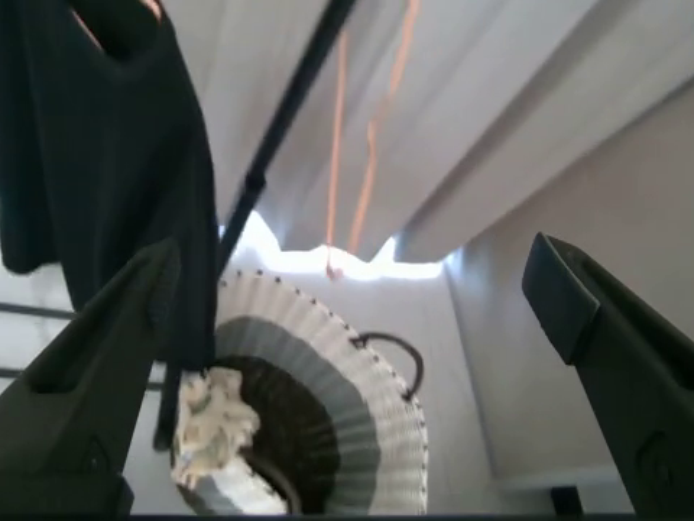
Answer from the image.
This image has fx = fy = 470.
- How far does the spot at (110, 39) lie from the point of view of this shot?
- 12.3 inches
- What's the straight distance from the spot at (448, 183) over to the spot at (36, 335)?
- 40.4 inches
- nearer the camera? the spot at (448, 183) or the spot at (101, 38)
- The spot at (101, 38)
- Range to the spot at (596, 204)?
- 48.2 inches
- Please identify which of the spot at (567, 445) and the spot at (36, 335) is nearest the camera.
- The spot at (36, 335)
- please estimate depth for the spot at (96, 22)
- 12.2 inches
